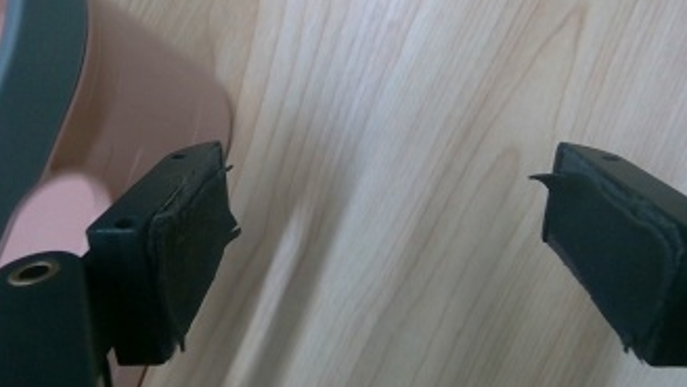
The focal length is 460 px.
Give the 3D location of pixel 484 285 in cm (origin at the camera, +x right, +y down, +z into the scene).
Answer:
(4.3, 2.8, 13.8)

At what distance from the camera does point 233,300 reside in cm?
16.7

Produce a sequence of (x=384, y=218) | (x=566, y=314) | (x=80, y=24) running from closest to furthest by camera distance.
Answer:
(x=80, y=24), (x=566, y=314), (x=384, y=218)

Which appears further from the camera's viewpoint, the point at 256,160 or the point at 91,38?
the point at 256,160

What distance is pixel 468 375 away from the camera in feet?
0.449

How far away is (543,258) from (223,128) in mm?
119

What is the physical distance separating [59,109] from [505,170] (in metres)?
0.119

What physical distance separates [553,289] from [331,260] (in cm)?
7.0

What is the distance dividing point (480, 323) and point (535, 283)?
20 mm

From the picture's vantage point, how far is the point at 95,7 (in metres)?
0.107

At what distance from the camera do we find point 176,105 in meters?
0.145

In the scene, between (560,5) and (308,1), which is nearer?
(560,5)

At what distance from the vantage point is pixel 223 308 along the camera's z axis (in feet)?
0.551

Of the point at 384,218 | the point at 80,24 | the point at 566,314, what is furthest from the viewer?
the point at 384,218

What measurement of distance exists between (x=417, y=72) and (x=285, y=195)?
6.3cm

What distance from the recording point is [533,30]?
0.141 metres

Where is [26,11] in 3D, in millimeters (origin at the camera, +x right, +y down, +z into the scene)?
(-64, -37, 91)

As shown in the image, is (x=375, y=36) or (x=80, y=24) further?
(x=375, y=36)

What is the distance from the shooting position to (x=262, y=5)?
6.98 inches

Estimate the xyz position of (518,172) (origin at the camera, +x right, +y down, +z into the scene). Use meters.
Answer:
(0.054, -0.006, 0.138)

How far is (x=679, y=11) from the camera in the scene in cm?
12.7

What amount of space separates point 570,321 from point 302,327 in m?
0.084

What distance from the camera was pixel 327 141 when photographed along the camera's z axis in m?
0.161
